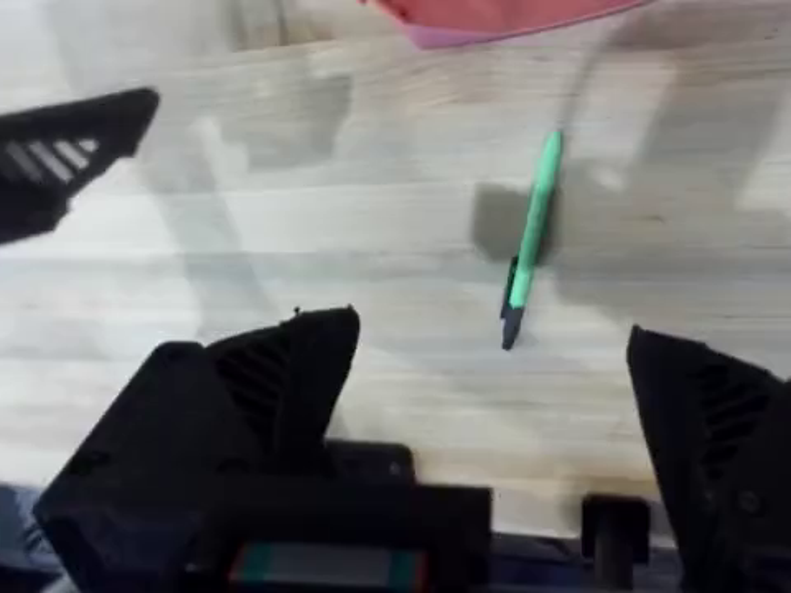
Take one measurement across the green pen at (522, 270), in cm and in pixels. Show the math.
Real size ≈ 14.5 cm
Opposite edges: (503, 347), (557, 131)
Size in the image = √((557 − 503)² + (347 − 131)²) = 223 px
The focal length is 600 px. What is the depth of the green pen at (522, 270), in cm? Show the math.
Depth = focal length × real size ÷ size in the image = 600 × 14.5 ÷ 223 = 39.0 cm
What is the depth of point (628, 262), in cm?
37.4
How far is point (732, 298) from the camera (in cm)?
36.8
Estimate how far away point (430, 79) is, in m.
0.361
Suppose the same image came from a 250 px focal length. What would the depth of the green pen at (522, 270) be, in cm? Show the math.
Depth = focal length × real size ÷ size in the image = 250 × 14.5 ÷ 223 = 16.3 cm
